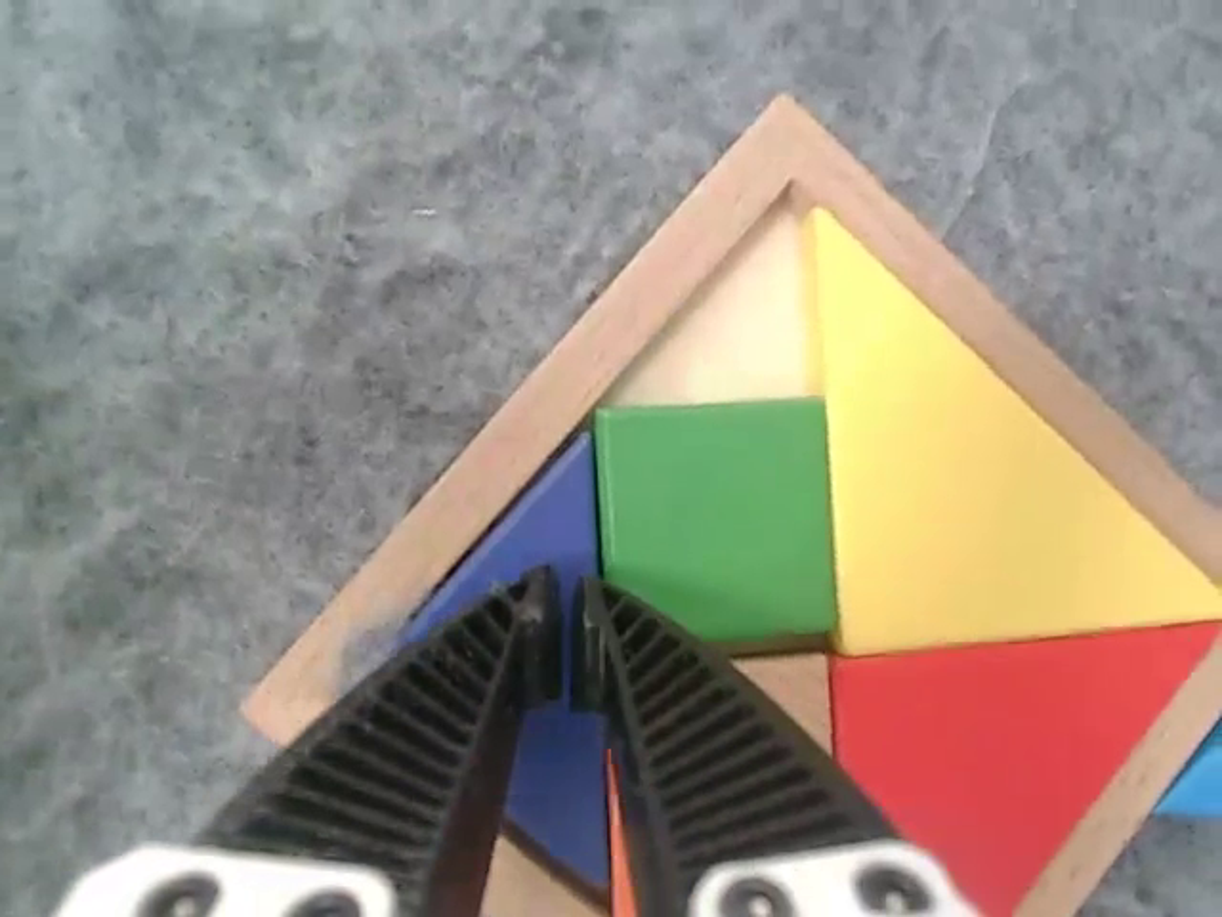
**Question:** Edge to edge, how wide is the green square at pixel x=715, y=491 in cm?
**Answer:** 3.7

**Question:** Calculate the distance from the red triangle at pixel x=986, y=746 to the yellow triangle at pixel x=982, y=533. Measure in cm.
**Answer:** 3.4

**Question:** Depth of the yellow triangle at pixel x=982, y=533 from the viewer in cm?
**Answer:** 14.2

